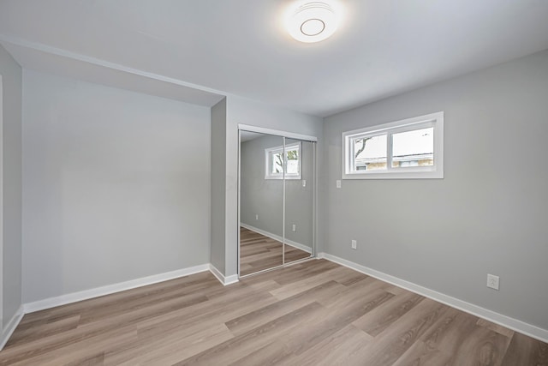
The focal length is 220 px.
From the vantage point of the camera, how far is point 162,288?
105 inches

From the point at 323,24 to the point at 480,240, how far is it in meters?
2.42

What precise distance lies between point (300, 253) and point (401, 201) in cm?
172

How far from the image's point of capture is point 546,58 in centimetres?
182

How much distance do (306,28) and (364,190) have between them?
89.4 inches

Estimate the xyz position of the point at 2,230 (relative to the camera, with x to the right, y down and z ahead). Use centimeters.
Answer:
(-208, 36, 170)

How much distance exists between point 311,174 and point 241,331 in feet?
7.94

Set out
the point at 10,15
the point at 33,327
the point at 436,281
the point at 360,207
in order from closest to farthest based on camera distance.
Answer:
the point at 10,15
the point at 33,327
the point at 436,281
the point at 360,207

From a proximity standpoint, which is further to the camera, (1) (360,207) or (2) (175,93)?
(1) (360,207)

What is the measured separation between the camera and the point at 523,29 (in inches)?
62.8

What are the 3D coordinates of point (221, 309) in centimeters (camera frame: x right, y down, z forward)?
(-53, 128, 225)

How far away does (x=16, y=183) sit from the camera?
6.48ft

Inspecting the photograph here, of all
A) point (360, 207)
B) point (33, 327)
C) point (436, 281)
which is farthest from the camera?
point (360, 207)

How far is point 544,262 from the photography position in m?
1.84

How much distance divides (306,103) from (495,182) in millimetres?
2206

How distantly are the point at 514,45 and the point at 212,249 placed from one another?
3.73 m

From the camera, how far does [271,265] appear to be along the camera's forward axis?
10.8 feet

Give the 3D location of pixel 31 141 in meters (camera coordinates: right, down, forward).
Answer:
(-2.34, -0.40, 2.14)

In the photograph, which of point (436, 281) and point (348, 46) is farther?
point (436, 281)

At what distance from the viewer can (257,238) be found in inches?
128

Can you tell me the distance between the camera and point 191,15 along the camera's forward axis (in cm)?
148

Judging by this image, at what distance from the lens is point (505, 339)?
185cm

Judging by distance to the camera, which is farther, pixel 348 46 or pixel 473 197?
pixel 473 197
